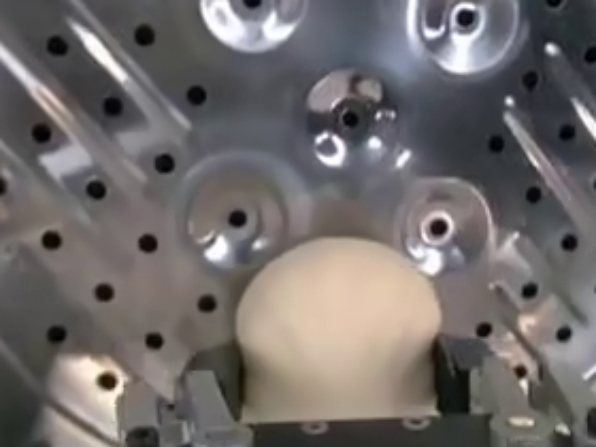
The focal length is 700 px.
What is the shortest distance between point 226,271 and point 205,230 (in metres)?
0.016

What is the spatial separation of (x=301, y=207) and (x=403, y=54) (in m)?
0.063

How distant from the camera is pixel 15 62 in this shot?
0.708 ft

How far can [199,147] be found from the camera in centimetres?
23.3

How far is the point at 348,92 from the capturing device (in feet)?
0.772

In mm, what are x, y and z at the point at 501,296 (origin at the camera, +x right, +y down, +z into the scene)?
(77, 28, 266)

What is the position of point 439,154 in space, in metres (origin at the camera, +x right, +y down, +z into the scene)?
(0.050, -0.024, 0.247)

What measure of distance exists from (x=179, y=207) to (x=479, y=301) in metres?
0.117

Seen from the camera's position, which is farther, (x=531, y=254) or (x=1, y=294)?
(x=531, y=254)

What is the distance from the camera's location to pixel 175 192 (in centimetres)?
23.6

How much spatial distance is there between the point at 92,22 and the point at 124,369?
0.393ft

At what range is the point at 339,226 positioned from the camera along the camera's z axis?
24.8 cm

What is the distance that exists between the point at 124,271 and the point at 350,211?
0.264 feet

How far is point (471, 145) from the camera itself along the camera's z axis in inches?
9.75

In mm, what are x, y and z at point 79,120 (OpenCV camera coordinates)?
(-70, -33, 224)

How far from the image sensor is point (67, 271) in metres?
0.237

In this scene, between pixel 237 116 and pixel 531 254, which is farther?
pixel 531 254

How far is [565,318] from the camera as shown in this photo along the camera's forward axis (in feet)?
0.897

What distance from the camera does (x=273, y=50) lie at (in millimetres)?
227

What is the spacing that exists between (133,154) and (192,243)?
0.036 metres
